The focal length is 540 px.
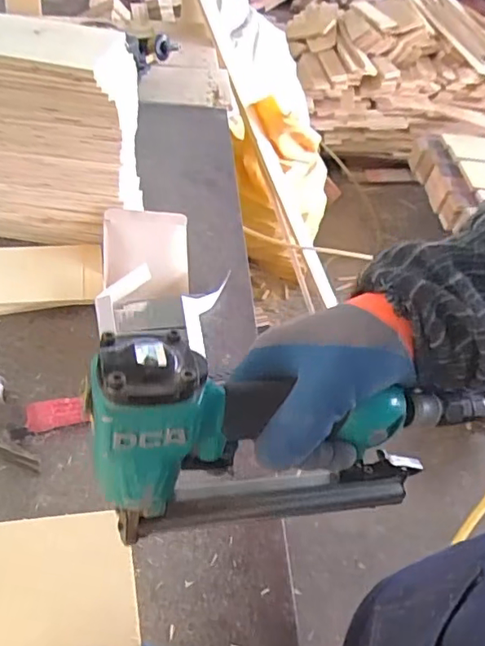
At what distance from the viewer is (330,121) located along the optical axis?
2340 millimetres

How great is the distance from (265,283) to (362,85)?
3.305 ft

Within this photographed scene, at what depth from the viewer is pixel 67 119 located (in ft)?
2.208

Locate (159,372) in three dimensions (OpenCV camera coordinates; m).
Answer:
(-0.043, 0.026, 0.270)

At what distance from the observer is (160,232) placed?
0.774 m

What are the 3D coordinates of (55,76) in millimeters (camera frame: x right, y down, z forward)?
(-216, -280, 627)

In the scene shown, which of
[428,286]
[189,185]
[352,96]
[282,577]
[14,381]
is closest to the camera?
[428,286]

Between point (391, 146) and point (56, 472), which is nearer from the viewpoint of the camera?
point (56, 472)

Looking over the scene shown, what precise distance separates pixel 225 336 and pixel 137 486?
448mm

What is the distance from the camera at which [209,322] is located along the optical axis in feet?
2.413

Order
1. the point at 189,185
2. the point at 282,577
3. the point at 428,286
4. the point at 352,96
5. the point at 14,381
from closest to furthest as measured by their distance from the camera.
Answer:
the point at 428,286 < the point at 282,577 < the point at 14,381 < the point at 189,185 < the point at 352,96

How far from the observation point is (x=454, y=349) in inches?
13.38

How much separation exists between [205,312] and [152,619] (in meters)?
0.398

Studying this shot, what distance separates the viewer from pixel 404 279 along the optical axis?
328 millimetres

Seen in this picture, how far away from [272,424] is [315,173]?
156.0 centimetres

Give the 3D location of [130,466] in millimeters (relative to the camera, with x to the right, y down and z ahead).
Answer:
(-61, 79, 282)

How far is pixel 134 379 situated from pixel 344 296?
74.02 inches

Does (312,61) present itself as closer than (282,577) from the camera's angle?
No

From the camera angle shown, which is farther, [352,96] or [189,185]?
[352,96]

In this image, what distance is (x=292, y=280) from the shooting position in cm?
198.5

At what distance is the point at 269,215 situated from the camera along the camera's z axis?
175.0 cm

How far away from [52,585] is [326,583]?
1069mm

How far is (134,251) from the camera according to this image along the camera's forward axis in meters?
0.757
